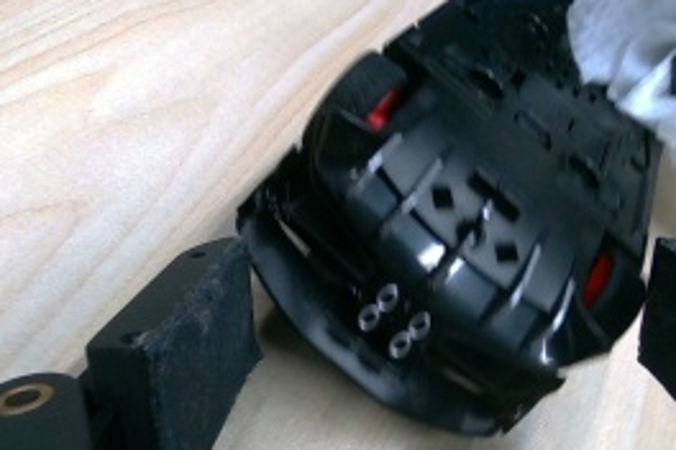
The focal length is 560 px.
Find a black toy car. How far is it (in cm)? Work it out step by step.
Location: (441, 226)
Opposite edges: (360, 63), (591, 357)
Size in the image = √((591 − 360)² + (357 − 63)²) = 374 px
True size ≈ 5.9 cm
Distance from the camera = focal length × true size / size in the image = 560 × 5.9 / 374 = 8.8 cm
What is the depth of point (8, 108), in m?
0.119
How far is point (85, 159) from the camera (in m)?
0.118
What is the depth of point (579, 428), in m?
0.125
